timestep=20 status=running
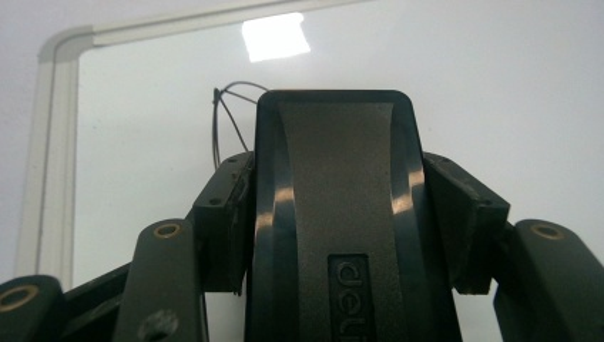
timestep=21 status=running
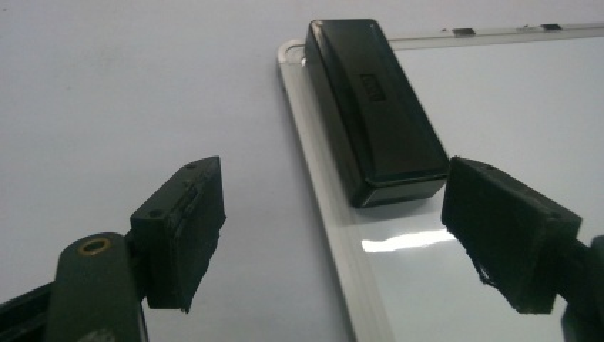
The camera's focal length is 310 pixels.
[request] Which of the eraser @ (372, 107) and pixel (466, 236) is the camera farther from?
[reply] eraser @ (372, 107)
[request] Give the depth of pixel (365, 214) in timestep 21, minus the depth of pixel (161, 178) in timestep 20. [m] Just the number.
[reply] 0.040
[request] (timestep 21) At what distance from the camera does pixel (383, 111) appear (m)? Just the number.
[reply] 0.168
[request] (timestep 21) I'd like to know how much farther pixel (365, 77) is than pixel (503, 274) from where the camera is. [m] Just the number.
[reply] 0.107
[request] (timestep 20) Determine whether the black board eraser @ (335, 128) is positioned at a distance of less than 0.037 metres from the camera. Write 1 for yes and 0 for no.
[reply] 0
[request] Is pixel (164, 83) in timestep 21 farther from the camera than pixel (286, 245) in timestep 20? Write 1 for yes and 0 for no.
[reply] 1
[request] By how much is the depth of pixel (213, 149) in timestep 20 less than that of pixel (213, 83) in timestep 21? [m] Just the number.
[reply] 0.079
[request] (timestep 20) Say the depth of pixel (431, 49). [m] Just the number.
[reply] 0.174
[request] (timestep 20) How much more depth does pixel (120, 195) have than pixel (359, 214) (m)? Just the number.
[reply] 0.051
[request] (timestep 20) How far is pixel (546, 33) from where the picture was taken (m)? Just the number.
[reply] 0.189
